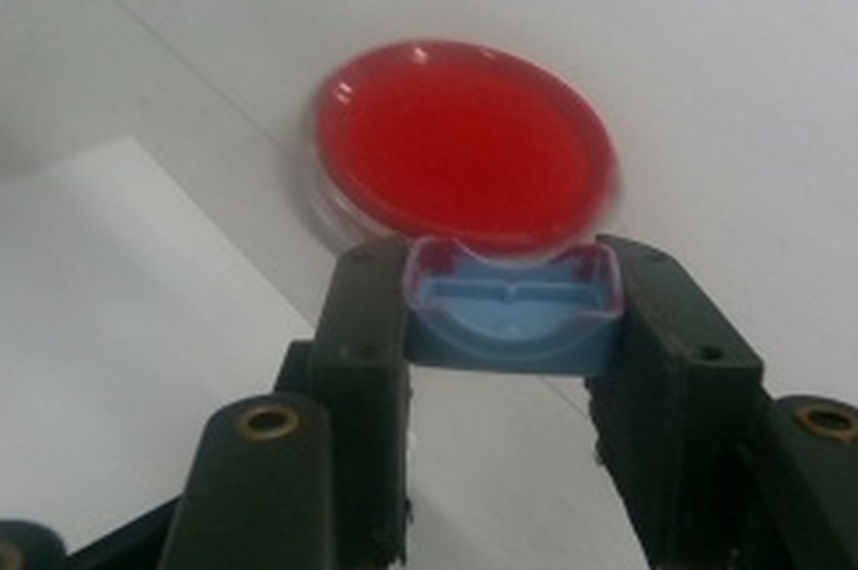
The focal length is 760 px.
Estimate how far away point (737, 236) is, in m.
0.205
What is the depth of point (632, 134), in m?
0.225
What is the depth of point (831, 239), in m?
0.211
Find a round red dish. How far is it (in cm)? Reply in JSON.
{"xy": [467, 155], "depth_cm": 18.5}
